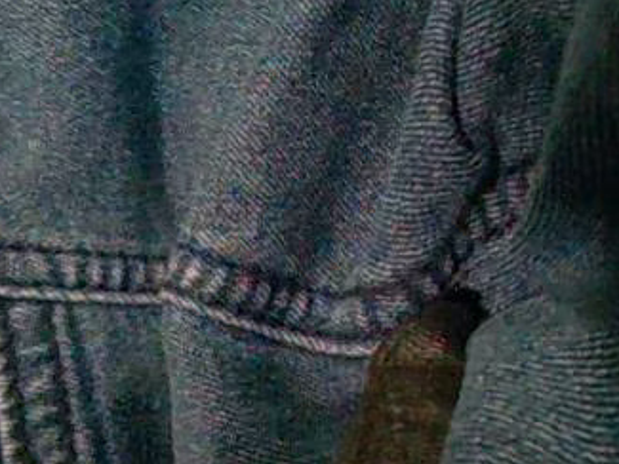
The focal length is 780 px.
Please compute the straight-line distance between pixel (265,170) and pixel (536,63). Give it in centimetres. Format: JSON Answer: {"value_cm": 3.6}
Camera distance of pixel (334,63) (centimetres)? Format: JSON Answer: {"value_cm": 9.6}
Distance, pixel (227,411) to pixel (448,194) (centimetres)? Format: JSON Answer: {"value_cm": 3.9}
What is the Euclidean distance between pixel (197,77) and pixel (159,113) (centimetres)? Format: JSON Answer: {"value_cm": 0.8}
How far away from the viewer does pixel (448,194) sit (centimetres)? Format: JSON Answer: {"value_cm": 9.2}
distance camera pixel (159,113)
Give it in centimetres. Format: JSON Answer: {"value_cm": 11.0}
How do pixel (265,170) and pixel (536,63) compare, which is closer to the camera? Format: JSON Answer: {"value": "pixel (536,63)"}
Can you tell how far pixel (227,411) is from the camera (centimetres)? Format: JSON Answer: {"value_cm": 9.9}
